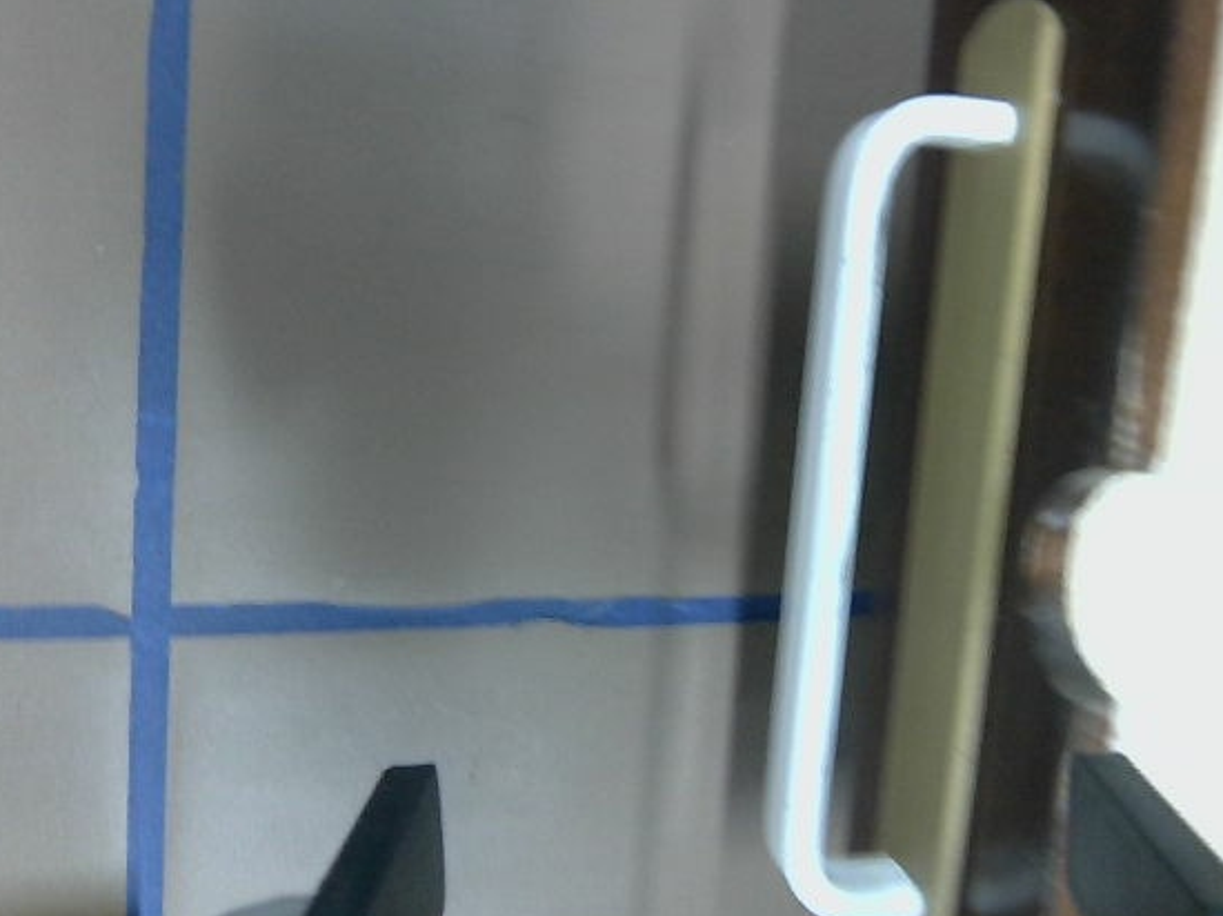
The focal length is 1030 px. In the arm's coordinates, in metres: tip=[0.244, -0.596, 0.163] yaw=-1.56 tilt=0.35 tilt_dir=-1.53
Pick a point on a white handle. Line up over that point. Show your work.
White handle: pixel (839, 521)
Spot straight below the gripper: (516, 543)
Gap right in the image ~ 0.036 m
Gap up in the image ~ 0.032 m
Image right, in the arm's axes = (cos(yaw), sin(yaw)) = (cos(-1.56), sin(-1.56)) = (0.011, -1.000)
Image up, in the arm's axes = (-sin(yaw), cos(yaw)) = (1.000, 0.011)
Move = gap right * image right + gap up * image up = 0.036 * (0.011, -1.000) + 0.032 * (1.000, 0.011) = (0.032, -0.036) m
Target = tip + move = (0.244, -0.596) + (0.032, -0.036) = (0.276, -0.632) m
Distance to move = sqrt(0.032**2 + (-0.036)**2) = 0.048 m
Lined up before the move (within 0.02 m)? 0.048 >= 0.02, so no
